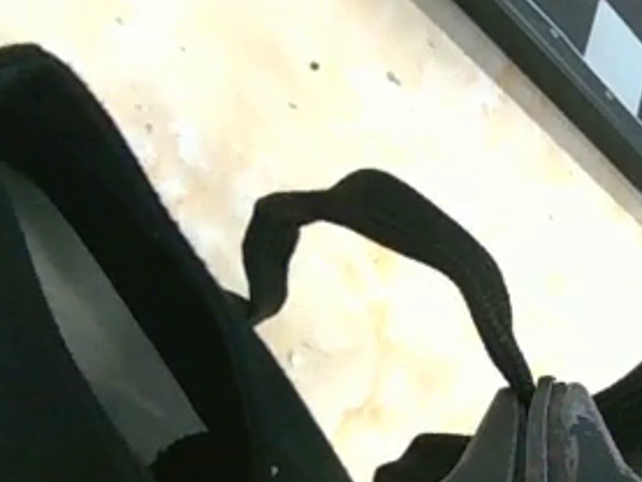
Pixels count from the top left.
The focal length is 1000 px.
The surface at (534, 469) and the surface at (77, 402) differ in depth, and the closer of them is the surface at (534, 469).
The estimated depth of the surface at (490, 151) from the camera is 35.7 centimetres.
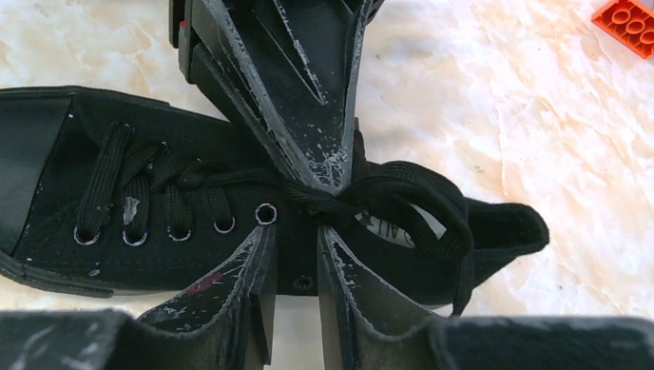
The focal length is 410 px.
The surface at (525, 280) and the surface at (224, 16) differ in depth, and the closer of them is the surface at (224, 16).
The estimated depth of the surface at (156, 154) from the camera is 16.2 centimetres.
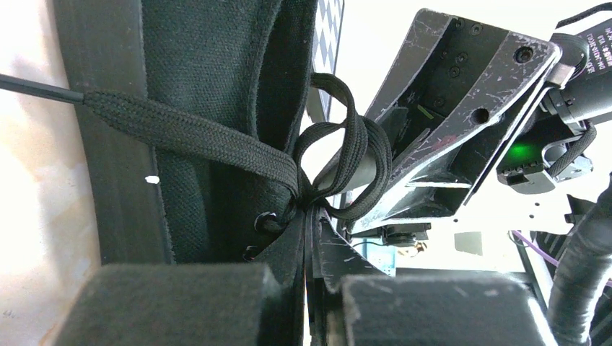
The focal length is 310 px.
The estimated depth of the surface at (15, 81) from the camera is 7.9 centimetres.
